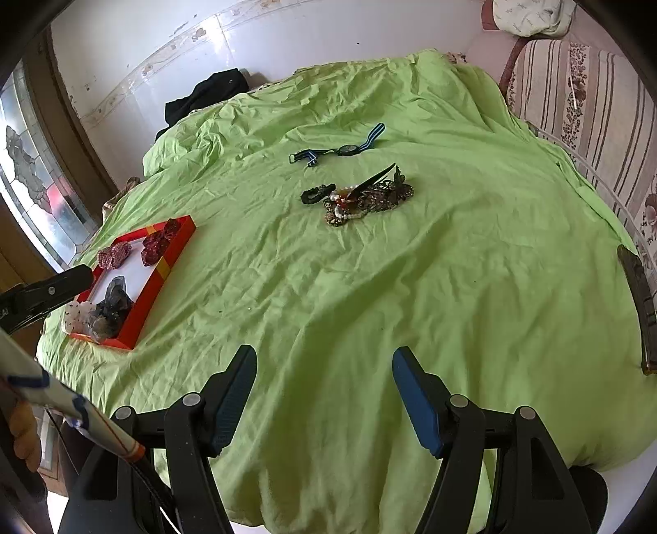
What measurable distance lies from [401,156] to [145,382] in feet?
1.75

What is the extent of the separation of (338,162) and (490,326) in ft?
1.33

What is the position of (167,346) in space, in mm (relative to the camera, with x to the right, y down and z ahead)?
(-185, 75, 250)

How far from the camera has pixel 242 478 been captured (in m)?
0.15

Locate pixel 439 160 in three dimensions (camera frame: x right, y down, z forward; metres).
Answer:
(0.203, -0.217, 0.375)

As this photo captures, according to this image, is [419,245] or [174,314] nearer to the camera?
[419,245]

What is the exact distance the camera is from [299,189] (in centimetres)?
40.9

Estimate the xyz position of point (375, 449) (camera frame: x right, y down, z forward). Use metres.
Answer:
(0.036, 0.118, 0.147)

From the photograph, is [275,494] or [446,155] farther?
[446,155]

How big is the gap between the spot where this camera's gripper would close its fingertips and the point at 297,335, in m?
0.09

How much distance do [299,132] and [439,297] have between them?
0.53 meters

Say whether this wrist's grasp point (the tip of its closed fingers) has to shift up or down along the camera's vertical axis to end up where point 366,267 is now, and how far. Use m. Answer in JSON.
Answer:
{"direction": "up", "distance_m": 0.053}

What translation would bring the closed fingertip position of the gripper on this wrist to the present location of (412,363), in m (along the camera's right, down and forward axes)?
(0.035, -0.003, -0.035)

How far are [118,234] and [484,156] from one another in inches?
34.24

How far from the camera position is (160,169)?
2.221ft

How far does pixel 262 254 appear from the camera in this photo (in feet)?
1.06

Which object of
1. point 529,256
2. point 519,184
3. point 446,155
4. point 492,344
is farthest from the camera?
point 446,155

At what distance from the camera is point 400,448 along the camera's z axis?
0.477 feet

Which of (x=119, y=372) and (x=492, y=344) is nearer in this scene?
(x=492, y=344)

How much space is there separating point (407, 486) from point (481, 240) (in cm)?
25.5

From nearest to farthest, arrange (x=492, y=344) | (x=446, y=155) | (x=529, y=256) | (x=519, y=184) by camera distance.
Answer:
(x=492, y=344) < (x=529, y=256) < (x=519, y=184) < (x=446, y=155)

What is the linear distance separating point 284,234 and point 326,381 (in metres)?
0.22

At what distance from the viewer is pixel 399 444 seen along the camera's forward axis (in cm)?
14.7

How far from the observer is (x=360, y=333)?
0.695ft

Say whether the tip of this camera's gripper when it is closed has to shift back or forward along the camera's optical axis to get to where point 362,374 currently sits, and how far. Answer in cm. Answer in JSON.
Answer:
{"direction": "forward", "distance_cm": 5.7}

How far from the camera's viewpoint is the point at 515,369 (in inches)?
5.88

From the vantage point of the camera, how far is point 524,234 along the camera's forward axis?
0.23 metres
